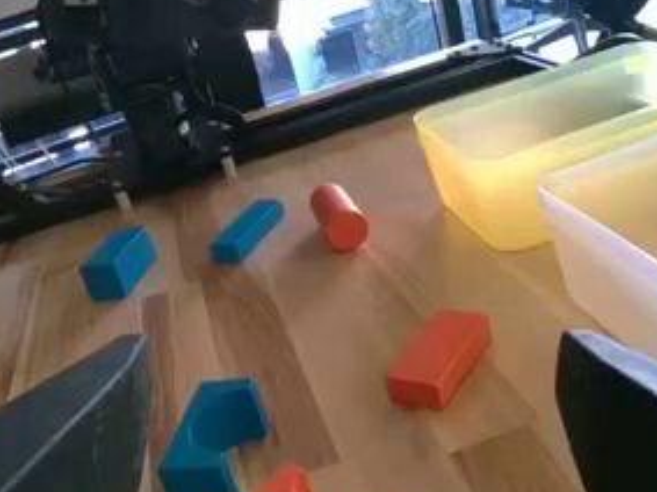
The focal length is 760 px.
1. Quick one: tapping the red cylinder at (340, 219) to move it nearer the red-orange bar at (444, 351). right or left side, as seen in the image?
left
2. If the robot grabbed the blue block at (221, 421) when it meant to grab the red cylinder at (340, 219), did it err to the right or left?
left
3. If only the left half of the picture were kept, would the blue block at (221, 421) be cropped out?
no
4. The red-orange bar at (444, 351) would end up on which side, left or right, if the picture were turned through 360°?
right
